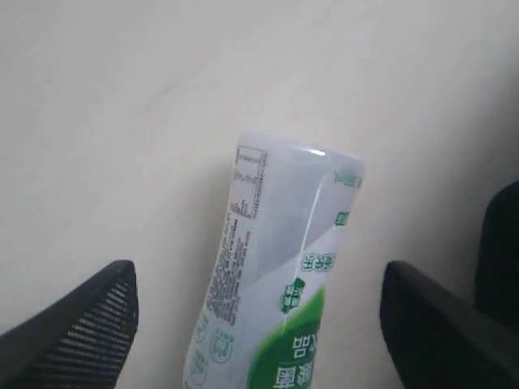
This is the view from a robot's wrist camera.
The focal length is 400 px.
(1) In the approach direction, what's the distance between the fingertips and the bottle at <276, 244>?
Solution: 0.050 metres more.
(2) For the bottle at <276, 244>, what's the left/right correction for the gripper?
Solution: About 0.007 metres right.
